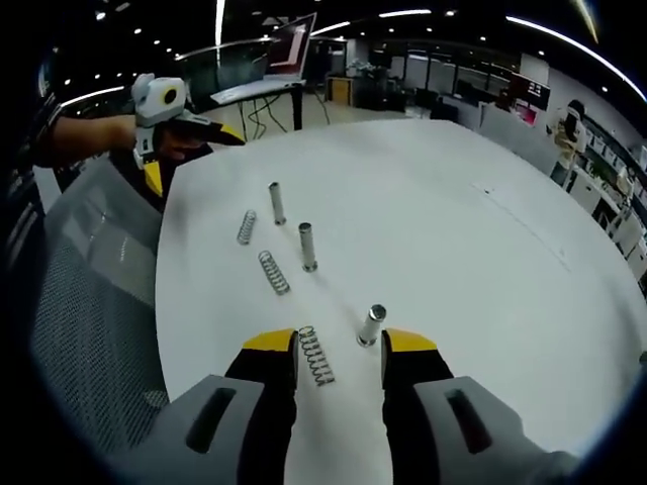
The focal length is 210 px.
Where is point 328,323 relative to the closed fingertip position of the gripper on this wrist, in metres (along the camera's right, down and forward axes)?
(-0.007, 0.013, 0.057)

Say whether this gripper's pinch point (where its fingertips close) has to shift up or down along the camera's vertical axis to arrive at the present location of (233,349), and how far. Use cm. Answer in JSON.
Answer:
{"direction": "down", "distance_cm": 3.6}

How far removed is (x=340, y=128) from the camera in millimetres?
600

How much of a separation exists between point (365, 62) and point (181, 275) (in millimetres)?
5454

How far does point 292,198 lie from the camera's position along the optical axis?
323mm

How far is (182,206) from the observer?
31.9cm

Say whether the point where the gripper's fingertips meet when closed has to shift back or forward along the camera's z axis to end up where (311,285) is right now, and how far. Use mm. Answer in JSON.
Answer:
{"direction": "forward", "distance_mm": 87}

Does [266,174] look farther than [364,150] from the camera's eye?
No

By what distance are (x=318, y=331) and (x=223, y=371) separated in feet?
0.311

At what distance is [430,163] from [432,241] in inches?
10.89

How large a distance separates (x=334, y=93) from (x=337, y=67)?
0.808m

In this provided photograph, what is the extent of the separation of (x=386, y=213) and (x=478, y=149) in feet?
2.001

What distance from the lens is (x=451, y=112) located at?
10.357ft

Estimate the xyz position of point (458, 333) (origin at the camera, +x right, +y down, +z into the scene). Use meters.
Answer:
(0.123, 0.091, 0.167)

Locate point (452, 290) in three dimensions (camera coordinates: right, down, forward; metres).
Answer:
(0.132, 0.055, 0.203)

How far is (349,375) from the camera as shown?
149 mm

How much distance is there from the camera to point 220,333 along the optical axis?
6.67 inches

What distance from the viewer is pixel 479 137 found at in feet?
2.405

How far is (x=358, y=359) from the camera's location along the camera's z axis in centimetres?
15.9

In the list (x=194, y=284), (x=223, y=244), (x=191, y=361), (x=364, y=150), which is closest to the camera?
(x=191, y=361)

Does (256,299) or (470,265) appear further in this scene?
(470,265)

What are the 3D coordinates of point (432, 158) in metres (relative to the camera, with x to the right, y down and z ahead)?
(0.249, -0.204, 0.463)

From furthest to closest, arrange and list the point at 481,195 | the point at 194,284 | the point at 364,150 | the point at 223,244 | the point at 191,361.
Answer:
the point at 364,150 > the point at 481,195 > the point at 223,244 > the point at 194,284 > the point at 191,361

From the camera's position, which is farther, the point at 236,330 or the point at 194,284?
the point at 194,284

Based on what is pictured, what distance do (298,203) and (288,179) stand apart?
8.0 centimetres

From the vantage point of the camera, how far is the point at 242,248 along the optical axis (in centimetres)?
24.9

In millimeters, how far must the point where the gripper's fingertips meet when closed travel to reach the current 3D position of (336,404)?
65
